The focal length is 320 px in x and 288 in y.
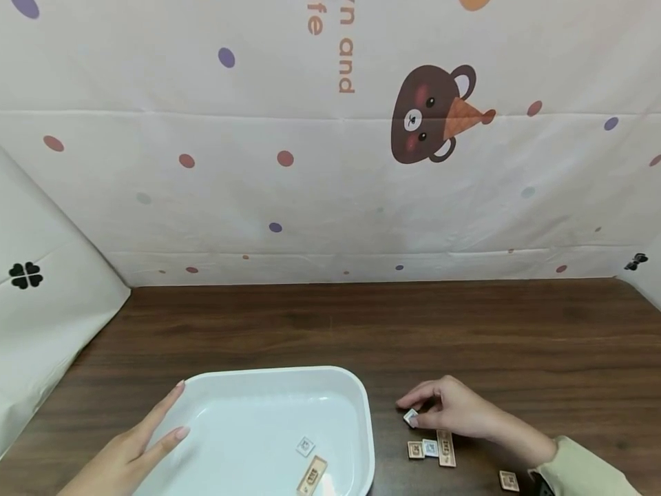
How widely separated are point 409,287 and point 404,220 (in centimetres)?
20.5

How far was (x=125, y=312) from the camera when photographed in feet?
1.94

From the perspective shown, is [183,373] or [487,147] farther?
[183,373]

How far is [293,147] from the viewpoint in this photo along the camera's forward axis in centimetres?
38.3

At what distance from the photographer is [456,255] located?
555mm

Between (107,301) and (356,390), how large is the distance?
0.46 metres

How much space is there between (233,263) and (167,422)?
0.27m

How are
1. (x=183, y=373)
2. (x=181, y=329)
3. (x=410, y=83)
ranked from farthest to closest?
(x=181, y=329), (x=183, y=373), (x=410, y=83)

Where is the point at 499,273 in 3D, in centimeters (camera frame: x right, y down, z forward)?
(33.5, 5.7, 61.1)

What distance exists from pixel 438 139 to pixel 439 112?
35 mm

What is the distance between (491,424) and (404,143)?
364 millimetres

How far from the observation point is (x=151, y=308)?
60.0 centimetres

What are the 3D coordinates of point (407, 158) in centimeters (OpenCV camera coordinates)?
(9.7, -12.5, 39.7)

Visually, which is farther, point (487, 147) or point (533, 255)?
point (533, 255)

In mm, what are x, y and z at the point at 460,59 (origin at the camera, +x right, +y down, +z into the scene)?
(132, -212, 314)

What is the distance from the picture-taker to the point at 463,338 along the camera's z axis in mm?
515

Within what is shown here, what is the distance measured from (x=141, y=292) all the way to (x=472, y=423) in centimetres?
60.1

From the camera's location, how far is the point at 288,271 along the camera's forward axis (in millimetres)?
596

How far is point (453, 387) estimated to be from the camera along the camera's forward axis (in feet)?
1.22

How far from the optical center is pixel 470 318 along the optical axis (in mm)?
552

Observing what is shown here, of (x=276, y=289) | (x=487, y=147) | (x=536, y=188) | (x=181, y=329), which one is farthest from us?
(x=276, y=289)

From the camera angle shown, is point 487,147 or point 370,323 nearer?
point 487,147

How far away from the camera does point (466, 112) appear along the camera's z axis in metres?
0.36
